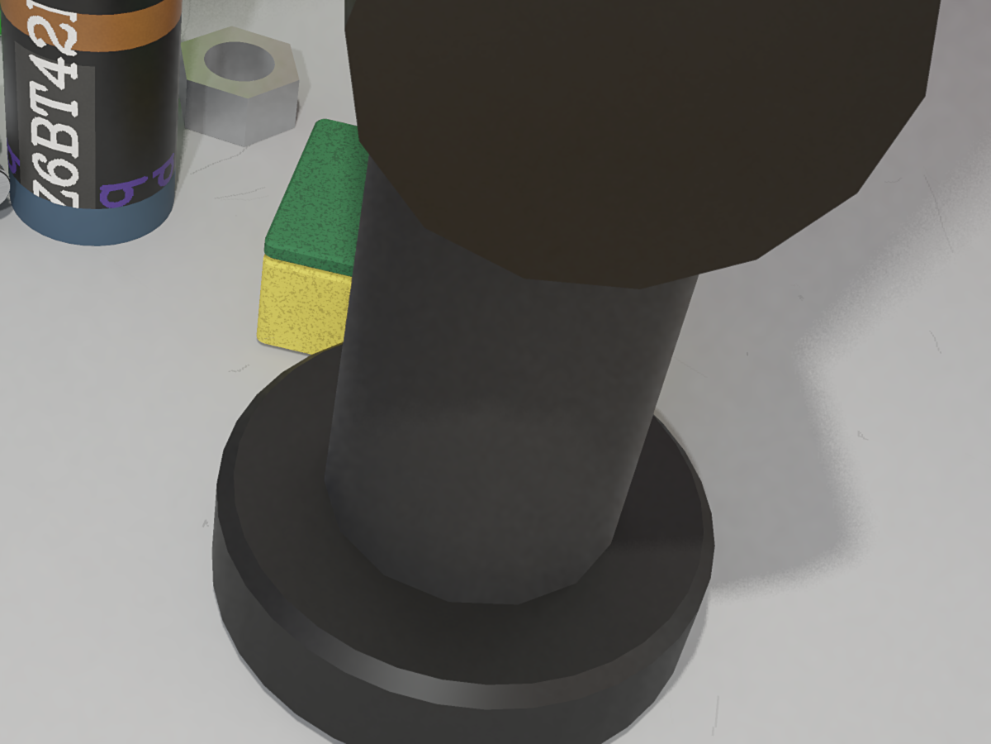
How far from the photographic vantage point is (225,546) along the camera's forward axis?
39.9 cm

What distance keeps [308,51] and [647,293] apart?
316 mm

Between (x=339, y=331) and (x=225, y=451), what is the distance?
0.077m

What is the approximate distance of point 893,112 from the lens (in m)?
0.280

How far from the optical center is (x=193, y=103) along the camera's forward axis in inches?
22.00

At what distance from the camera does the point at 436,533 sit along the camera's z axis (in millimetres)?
378

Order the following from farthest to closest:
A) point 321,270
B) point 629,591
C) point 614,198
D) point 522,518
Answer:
point 321,270, point 629,591, point 522,518, point 614,198

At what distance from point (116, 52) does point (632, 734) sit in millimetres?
239

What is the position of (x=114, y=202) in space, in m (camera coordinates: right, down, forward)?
(-0.118, -0.052, 0.505)

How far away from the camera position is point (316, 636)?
379 mm

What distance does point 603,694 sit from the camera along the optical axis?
0.387 meters

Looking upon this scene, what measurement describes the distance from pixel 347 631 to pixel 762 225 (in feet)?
0.482

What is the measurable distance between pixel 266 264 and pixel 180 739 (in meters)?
0.144

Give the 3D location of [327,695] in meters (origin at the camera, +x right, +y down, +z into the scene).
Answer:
(-0.040, 0.076, 0.386)

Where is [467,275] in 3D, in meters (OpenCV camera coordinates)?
(-0.006, -0.019, 0.327)

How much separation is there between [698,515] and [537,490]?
0.245 ft

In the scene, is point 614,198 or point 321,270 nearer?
point 614,198

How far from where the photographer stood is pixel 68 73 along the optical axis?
0.470 meters

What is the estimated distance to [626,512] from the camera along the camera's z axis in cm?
42.2

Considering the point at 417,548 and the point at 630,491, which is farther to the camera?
the point at 630,491

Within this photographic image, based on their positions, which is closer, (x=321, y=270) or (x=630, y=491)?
(x=630, y=491)

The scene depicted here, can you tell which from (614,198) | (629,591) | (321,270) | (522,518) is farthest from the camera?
(321,270)

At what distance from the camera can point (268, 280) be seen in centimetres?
47.6
